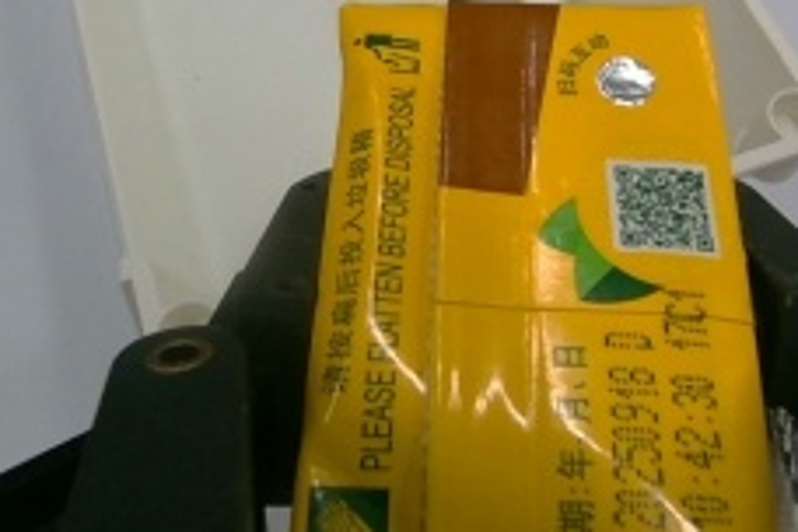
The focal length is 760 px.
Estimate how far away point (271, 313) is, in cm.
7.5
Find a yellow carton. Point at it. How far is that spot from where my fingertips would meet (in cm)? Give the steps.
Where the fingertips would meet: at (531, 246), depth ≈ 11.2 cm
Yellow carton: at (537, 460), depth ≈ 6.8 cm
Ahead = object depth - fingertip depth = 6.8 - 11.2 = -4.4 cm
Right of the fingertips ≈ -0.3 cm
Down from the fingertips ≈ 1.6 cm
Distance = √(ahead² + right² + down²) = √((-4.4)² + (-0.3)² + 1.6²) = 4.7 cm
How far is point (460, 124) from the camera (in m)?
0.081
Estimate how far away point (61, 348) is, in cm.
26.2
